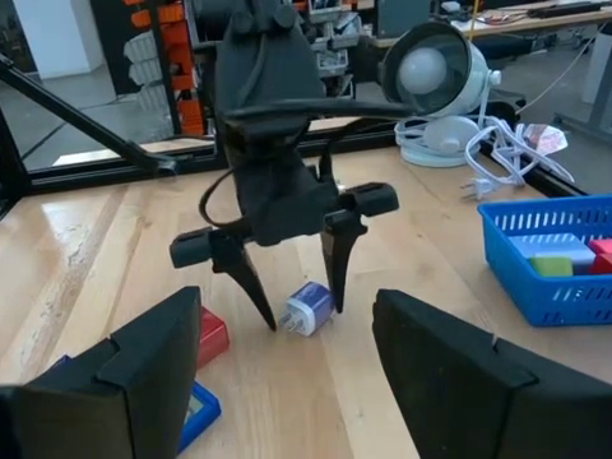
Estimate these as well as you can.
to reach the blue bin at (604, 298) the gripper should move how much each direction in its frame Answer: right 24.6 centimeters, down 9.4 centimeters, forward 16.0 centimeters
How far ahead along the tool axis is the green block at (553, 267) from the TCP? Answer: 18.7 centimeters
Tell me whether the green block at (553, 267) is left or right of the end effector. Answer: right
